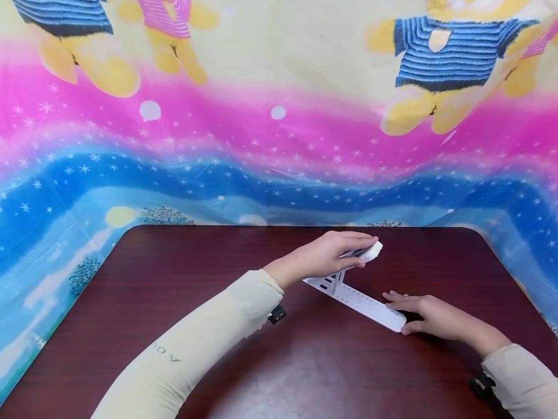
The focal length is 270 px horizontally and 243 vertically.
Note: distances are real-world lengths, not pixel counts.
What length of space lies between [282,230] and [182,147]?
0.366 metres

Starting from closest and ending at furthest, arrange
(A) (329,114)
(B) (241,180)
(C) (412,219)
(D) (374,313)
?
(A) (329,114), (D) (374,313), (B) (241,180), (C) (412,219)

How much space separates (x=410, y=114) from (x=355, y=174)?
0.171 metres

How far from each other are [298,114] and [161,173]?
339 millimetres

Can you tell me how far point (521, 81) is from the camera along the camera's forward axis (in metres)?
0.477

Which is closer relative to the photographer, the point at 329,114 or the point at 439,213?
the point at 329,114

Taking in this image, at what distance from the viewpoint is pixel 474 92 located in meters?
0.428

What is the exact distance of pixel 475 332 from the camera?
0.427 meters

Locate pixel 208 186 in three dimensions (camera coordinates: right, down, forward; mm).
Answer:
(-170, -62, 677)

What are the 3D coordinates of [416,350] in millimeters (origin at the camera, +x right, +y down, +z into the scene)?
(270, 309, 519)

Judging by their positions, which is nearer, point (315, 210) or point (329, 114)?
point (329, 114)

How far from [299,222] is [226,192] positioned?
22.4cm

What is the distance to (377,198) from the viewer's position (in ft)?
2.169

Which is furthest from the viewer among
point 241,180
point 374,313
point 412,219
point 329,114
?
point 412,219

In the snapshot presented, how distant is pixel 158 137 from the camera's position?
0.564m

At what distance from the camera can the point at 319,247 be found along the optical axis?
1.428ft

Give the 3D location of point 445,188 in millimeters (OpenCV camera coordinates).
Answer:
(426, -61, 672)

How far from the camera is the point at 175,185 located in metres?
0.652

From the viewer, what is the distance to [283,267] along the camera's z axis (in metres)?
0.424

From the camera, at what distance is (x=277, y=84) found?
464 millimetres

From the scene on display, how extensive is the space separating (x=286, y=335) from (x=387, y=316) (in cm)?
21.4

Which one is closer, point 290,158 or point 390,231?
point 290,158

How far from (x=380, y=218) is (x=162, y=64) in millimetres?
642
